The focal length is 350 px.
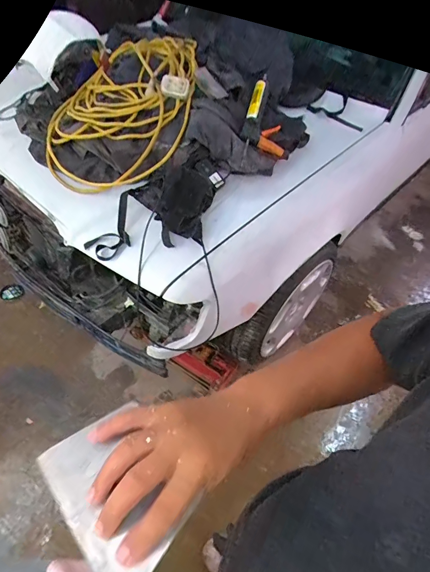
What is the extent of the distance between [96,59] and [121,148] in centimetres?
50.5

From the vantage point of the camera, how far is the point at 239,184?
1.18 meters

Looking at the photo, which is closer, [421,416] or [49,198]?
[421,416]

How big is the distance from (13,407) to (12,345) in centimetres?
34.9

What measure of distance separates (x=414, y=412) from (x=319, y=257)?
109.3 cm

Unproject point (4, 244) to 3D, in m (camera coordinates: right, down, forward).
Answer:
(-0.781, -0.156, 1.305)

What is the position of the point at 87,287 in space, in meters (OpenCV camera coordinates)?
(-0.447, 0.006, 1.233)

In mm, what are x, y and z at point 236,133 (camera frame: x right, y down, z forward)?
(67, -477, 1096)

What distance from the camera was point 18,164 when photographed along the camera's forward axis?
1116 mm

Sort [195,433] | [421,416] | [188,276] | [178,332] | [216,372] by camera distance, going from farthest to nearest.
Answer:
[216,372]
[178,332]
[188,276]
[195,433]
[421,416]

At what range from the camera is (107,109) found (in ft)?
3.71

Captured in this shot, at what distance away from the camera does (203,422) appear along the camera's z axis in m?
0.32

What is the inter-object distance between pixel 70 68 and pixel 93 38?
0.14 meters

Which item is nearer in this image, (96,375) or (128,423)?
(128,423)

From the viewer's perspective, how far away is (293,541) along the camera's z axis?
0.32m

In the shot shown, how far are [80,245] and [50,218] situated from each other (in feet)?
0.44

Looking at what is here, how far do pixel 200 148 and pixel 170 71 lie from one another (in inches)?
12.11

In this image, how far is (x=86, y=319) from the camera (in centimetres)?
122.8

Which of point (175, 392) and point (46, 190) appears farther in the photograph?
point (175, 392)

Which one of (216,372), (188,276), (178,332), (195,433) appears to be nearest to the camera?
(195,433)

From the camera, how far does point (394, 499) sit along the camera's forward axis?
248mm

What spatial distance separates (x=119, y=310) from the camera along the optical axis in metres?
1.27

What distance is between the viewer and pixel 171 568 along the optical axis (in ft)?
3.73
